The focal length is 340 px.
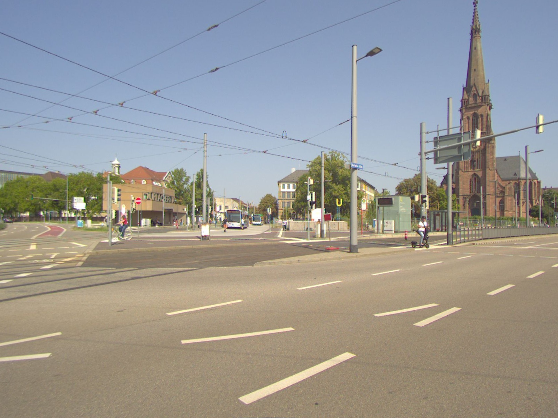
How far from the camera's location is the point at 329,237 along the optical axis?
2766cm

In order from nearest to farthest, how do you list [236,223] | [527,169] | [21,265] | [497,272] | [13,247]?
[497,272], [21,265], [13,247], [527,169], [236,223]

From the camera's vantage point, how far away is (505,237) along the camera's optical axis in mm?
28700

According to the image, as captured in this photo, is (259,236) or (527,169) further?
(527,169)

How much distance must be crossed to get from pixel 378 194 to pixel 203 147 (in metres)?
23.4

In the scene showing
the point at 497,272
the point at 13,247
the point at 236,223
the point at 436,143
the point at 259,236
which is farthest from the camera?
the point at 236,223

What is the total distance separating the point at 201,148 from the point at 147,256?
1344 centimetres

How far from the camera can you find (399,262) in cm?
1177

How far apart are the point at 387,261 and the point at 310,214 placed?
56426 millimetres

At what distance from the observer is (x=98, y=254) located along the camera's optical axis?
14025mm

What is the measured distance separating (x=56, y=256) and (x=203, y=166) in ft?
45.5

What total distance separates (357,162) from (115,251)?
11708 millimetres

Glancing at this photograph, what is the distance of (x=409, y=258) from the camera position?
1278 centimetres

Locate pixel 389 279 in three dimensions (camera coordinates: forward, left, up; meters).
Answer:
(8.31, -2.64, -1.63)

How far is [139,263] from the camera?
1158 cm

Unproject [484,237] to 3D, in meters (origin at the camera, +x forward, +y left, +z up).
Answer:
(26.42, -15.64, -2.07)

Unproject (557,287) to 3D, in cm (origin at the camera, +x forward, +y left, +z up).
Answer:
(734, -588, -160)

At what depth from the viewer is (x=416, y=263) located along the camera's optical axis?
450 inches

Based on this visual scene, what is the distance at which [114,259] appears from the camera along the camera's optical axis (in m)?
12.4

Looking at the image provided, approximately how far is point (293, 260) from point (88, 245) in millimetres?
12130

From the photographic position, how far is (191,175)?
147ft

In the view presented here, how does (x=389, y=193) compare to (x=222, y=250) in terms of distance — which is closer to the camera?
(x=222, y=250)

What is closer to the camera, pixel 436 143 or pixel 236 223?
pixel 436 143
